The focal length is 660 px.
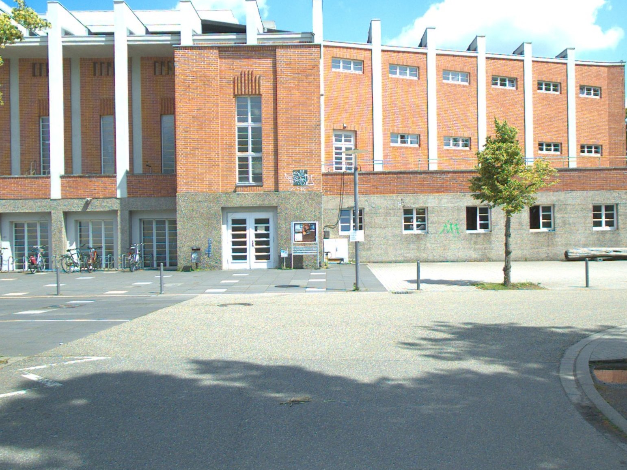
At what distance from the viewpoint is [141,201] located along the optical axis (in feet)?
97.4

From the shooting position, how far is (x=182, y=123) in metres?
27.6

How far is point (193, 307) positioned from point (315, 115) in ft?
49.2

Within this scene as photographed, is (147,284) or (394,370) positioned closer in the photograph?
(394,370)

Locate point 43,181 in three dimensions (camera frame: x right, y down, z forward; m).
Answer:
(-12.11, -2.28, 29.75)

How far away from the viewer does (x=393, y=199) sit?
99.4 feet

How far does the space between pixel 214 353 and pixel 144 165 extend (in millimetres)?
25519

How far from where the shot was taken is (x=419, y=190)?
99.4ft

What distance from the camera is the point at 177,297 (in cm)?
1773

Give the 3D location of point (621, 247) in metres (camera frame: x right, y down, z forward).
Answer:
(14.11, 0.54, 29.69)

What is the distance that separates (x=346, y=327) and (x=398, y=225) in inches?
799

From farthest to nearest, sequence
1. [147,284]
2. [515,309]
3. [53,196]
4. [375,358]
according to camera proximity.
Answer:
[53,196] → [147,284] → [515,309] → [375,358]

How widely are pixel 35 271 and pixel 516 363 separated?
973 inches

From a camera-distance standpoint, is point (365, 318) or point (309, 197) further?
point (309, 197)

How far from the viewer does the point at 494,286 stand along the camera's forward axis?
19.1 metres

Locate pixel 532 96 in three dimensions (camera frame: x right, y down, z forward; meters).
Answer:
(12.43, -7.51, 36.80)

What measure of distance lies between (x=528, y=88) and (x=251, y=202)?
60.8 feet

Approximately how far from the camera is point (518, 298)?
50.2 feet

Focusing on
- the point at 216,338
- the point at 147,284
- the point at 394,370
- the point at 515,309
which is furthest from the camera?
the point at 147,284

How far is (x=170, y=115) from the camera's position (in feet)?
106

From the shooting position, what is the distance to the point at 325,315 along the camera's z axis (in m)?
12.0

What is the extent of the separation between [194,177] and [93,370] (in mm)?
20841

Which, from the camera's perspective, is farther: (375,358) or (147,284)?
(147,284)
